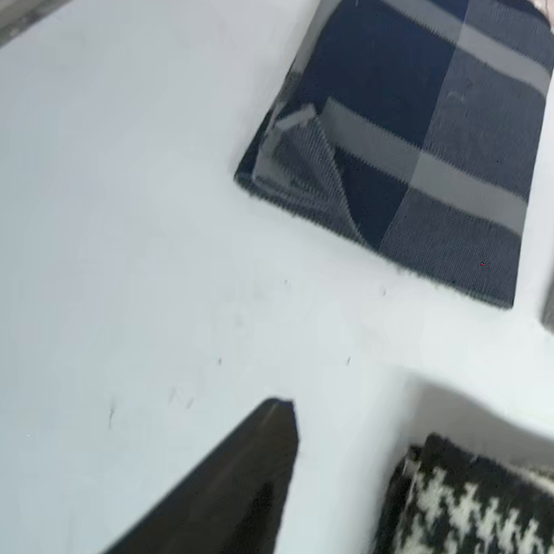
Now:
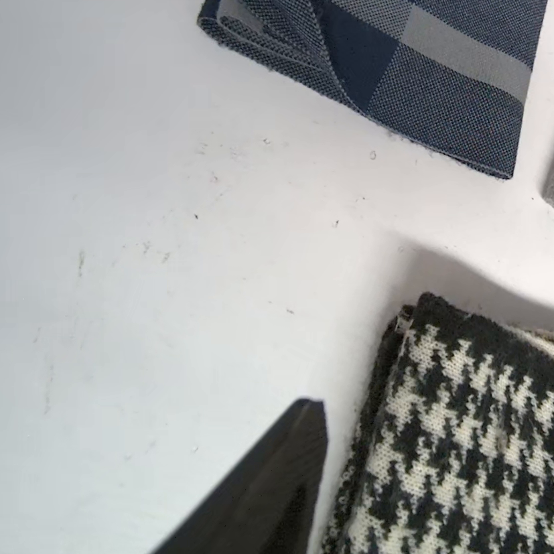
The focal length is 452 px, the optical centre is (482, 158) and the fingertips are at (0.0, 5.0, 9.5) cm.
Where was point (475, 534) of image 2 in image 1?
out of view
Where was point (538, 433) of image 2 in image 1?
out of view
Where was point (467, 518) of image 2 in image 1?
out of view
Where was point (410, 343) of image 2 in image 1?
[418, 489]
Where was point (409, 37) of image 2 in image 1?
[418, 180]
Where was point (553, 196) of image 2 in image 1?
[552, 324]
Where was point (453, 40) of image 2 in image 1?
[457, 180]
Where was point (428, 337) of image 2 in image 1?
[436, 482]
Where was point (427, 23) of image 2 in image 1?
[434, 166]
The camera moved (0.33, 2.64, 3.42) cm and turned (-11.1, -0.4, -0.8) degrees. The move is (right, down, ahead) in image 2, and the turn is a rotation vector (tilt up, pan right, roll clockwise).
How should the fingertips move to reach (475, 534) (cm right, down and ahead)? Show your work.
Match in image 1: out of view, so can't triangulate
Depth ≈ 22.5 cm
Right of the camera ≈ -0.3 cm
Down from the camera ≈ 17.6 cm
Offset = (right, down, depth) − fingertips = (-0.3, 17.6, 22.5) − (0.0, 5.0, 9.5) = (-0.3, 12.6, 13.0) cm
Would the fingertips close on that exact spot? no
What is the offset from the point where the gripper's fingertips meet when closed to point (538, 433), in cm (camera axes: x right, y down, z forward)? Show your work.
Match in image 1: out of view, so can't triangulate
Depth ≈ 25.6 cm
Right of the camera ≈ 3.2 cm
Down from the camera ≈ 14.6 cm
Offset = (right, down, depth) − fingertips = (3.2, 14.6, 25.6) − (0.0, 5.0, 9.5) = (3.2, 9.6, 16.1) cm
Would the fingertips close on that exact spot? no
